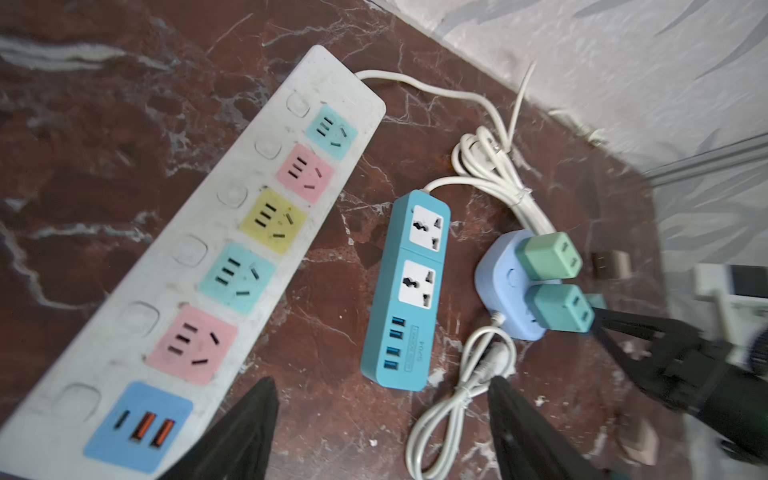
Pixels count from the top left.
If you ran a tape measure from the lens to each object, which of the white power strip located at 116,329 or the teal plug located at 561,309 would give the larger reading? -> The teal plug
If this image were projected onto a see-through screen, is the teal plug on the right or left for viewers on the projector's side? -> Right
Tap the blue power strip located at 406,297 on its left side, camera view. Does the blue power strip located at 406,297 end up farther or closer, relative to the teal plug? -> Closer
If the white power strip located at 116,329 slid straight away from the gripper, which way would it move across this image, left or right? -> Left
If the blue power strip located at 406,297 is towed to the right on screen, is it being pulled toward the white power strip located at 116,329? -> No
Suppose the teal plug and the white power strip located at 116,329 traded spots. Would the teal plug then be farther from the camera than the white power strip located at 116,329? -> No
